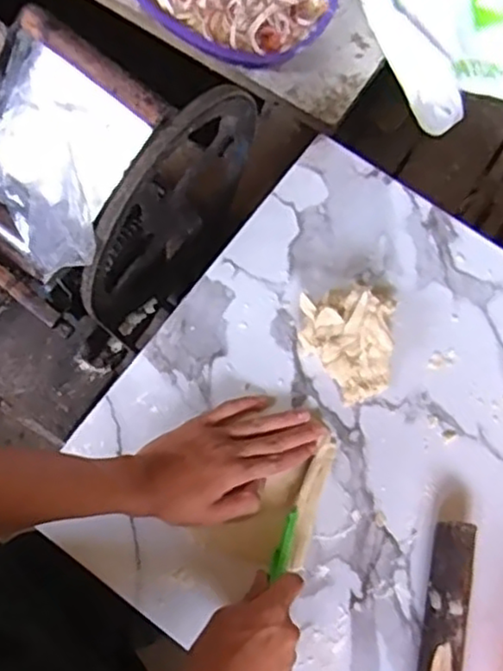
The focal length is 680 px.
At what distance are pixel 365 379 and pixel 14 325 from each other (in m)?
0.480

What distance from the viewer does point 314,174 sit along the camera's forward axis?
73.2 cm

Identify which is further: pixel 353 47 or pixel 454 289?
pixel 353 47

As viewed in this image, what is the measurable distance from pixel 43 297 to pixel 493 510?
1.543 ft

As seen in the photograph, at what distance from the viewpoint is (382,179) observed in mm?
740

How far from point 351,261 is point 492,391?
0.185 m

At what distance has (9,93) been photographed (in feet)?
2.284

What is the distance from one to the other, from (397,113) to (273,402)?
0.713 metres

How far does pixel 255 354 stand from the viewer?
0.664 metres

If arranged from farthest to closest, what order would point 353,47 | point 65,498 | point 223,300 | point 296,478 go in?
point 353,47 > point 223,300 > point 296,478 > point 65,498

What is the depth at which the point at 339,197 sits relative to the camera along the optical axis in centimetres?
72.7

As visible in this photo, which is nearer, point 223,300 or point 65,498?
point 65,498

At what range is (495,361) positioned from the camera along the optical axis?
0.682 meters

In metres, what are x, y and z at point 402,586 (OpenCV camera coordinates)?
(0.135, 0.224, 0.595)

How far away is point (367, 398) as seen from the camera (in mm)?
652

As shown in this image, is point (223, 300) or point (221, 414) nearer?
point (221, 414)

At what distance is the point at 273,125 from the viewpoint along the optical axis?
1.042 m

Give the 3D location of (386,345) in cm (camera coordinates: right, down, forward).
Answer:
(12.4, 1.2, 65.1)

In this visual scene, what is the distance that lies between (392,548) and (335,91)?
0.671 m

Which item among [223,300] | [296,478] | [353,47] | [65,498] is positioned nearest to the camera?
[65,498]

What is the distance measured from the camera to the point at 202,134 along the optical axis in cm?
68.8

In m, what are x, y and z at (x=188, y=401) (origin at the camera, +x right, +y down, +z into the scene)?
(-0.060, 0.064, 0.642)

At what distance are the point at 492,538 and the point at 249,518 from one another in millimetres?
224
